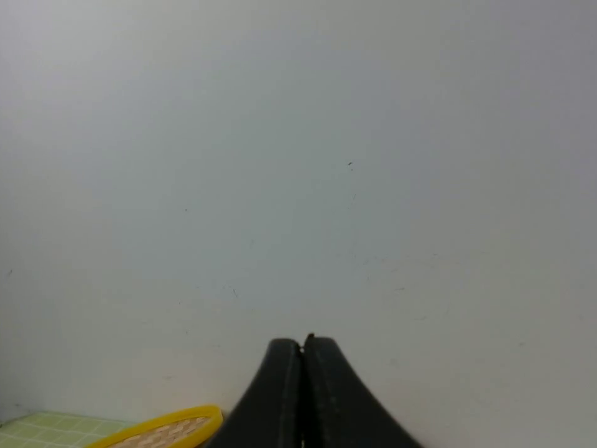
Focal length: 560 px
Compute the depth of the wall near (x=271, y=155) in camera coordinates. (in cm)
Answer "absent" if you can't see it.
74.8 cm.
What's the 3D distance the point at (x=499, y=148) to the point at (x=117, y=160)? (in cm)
55.0 cm.
